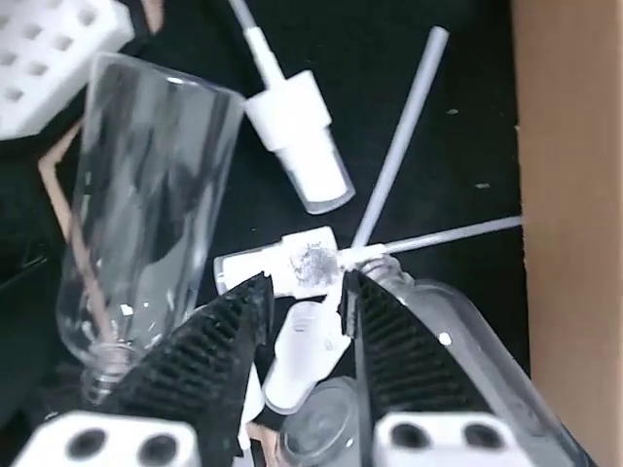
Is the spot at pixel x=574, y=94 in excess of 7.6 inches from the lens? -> No
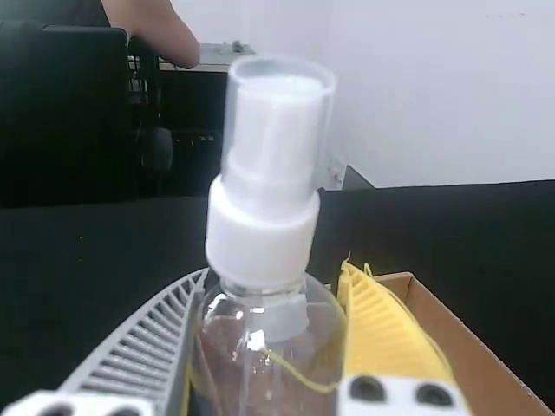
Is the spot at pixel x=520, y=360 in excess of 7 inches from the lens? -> Yes
